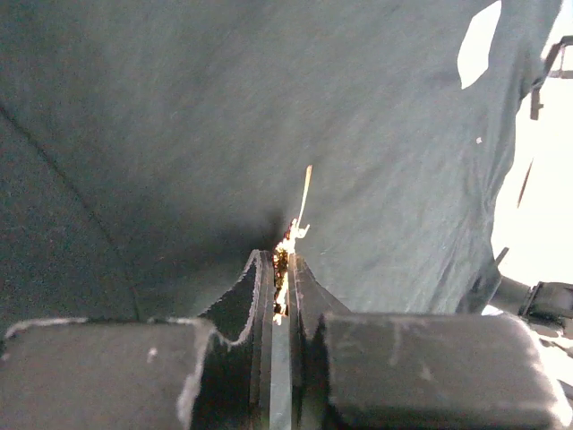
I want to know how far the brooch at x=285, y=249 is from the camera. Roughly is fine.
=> about 14 cm
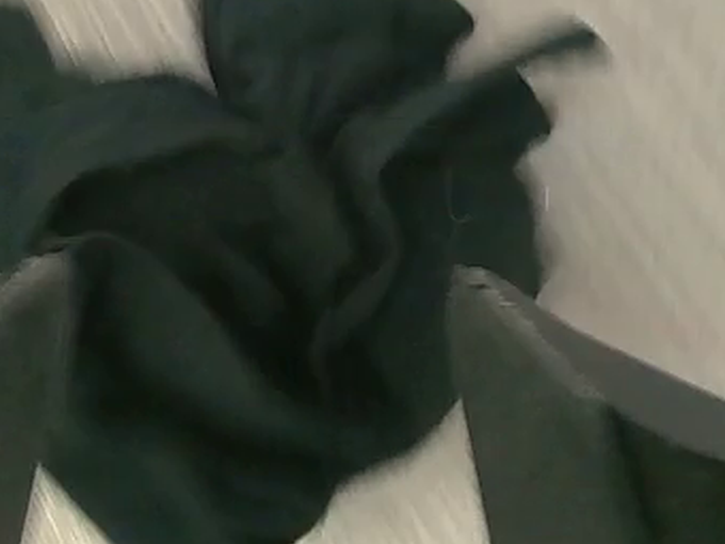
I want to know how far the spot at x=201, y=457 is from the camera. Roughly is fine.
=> about 32 cm
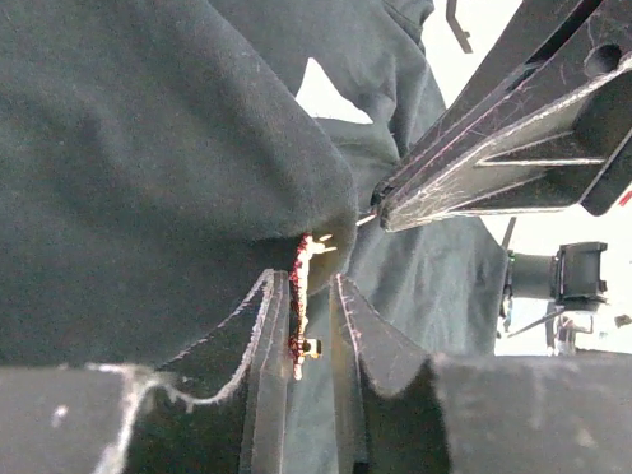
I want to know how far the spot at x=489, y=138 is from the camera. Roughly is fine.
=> about 15 cm
